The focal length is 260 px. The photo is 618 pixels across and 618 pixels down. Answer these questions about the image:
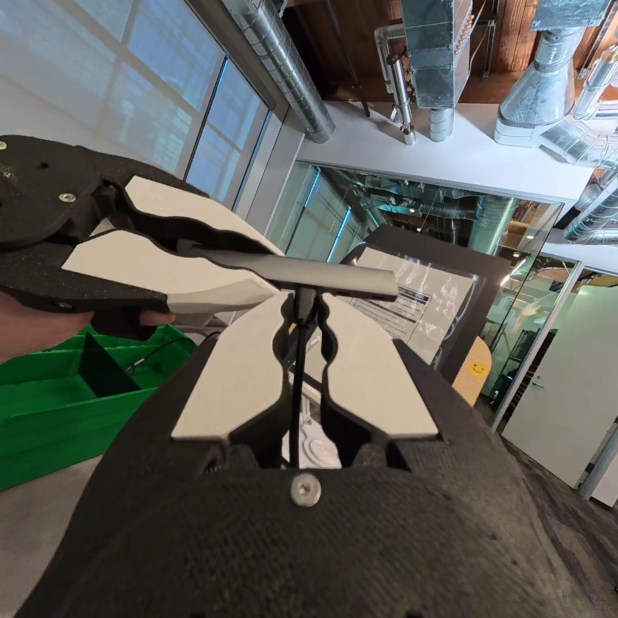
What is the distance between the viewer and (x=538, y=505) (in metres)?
2.22

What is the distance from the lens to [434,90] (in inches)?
80.25

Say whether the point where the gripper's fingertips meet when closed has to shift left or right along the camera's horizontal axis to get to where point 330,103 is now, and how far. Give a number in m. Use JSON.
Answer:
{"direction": "right", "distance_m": 0.271}

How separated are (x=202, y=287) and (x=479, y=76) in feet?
12.10

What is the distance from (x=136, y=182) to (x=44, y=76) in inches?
113.73

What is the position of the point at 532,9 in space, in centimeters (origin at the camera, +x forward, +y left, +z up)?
(191.4, -165.2, 221.1)

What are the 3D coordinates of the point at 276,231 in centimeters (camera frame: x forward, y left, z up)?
(373.4, 46.1, 111.5)

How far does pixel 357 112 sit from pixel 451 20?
5.521 ft

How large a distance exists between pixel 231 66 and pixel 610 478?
5907 mm

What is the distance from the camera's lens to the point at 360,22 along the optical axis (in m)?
2.49

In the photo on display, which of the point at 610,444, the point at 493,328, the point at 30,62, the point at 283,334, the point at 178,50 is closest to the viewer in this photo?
the point at 283,334

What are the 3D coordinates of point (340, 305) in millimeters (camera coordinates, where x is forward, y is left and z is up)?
(115, -14, 1)

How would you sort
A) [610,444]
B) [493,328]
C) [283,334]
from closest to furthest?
[283,334] < [610,444] < [493,328]

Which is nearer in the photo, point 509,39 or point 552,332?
point 509,39

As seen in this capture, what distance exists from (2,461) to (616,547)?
3746mm

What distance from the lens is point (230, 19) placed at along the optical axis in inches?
97.17

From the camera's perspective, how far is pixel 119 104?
2184mm

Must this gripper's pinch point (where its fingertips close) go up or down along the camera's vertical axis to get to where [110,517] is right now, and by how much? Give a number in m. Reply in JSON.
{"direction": "down", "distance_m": 0.047}

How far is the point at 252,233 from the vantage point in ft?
0.49

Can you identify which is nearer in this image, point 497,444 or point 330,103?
point 497,444

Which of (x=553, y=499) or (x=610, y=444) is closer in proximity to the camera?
(x=553, y=499)

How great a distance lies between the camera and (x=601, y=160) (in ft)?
6.22

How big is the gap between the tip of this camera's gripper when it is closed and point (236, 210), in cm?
363.7

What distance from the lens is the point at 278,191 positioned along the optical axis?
3369 mm

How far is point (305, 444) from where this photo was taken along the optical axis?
0.52 m

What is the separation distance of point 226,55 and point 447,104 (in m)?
2.26

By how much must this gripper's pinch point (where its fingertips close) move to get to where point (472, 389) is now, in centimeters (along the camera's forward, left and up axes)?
(24.1, -24.4, -12.6)
